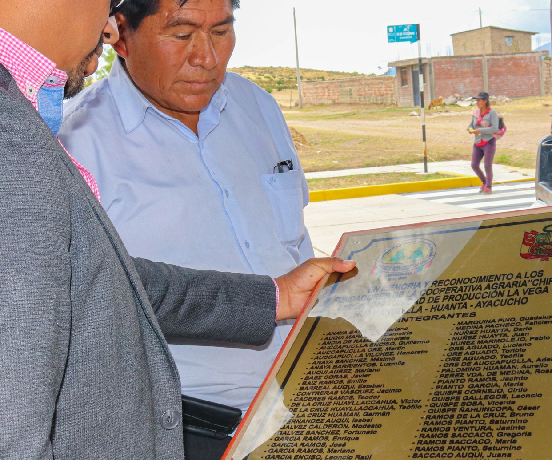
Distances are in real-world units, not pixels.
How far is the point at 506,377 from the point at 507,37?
58.1 metres

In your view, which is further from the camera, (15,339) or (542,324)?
(542,324)

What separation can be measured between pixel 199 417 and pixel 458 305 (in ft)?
2.59

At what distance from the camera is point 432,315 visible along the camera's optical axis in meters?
1.17

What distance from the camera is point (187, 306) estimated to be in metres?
1.43

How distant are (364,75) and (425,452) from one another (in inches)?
1637

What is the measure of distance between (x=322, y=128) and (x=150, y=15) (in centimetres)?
2599

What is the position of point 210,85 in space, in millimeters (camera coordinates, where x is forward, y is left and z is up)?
(1872, 177, 387)

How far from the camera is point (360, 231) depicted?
1.43 meters

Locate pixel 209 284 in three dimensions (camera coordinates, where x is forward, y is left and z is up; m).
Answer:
(1.46, 0.14, -0.11)

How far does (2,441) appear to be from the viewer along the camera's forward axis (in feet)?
1.97

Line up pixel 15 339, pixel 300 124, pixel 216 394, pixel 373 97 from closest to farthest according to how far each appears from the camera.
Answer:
pixel 15 339
pixel 216 394
pixel 300 124
pixel 373 97

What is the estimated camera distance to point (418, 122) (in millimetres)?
28589

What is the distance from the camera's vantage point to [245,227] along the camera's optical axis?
5.94 feet

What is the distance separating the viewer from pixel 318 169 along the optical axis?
52.2 ft

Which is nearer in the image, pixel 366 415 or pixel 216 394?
pixel 366 415

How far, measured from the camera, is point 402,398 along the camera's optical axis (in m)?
1.07

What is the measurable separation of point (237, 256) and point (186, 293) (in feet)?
1.18

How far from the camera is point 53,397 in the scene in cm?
66

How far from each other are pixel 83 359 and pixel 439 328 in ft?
2.00

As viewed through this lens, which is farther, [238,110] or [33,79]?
[238,110]

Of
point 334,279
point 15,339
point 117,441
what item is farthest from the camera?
point 334,279

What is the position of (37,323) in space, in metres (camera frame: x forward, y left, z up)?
(0.62, 0.21, -0.08)
